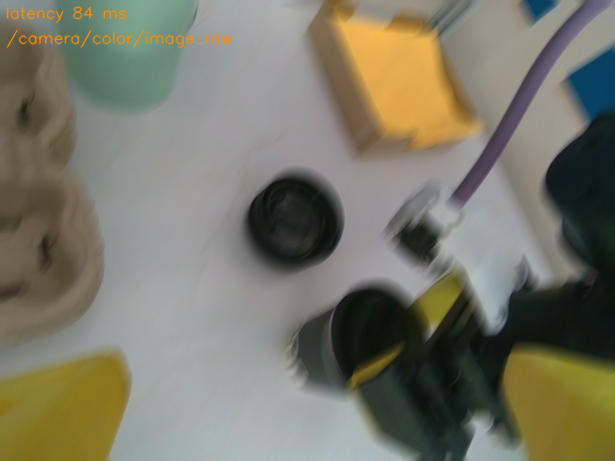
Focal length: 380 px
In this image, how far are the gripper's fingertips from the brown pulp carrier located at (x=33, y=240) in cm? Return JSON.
{"value_cm": 24.4}
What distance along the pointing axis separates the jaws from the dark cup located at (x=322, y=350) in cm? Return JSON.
{"value_cm": 14.2}
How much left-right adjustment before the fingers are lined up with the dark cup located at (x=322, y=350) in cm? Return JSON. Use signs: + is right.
{"right_cm": 0.8}
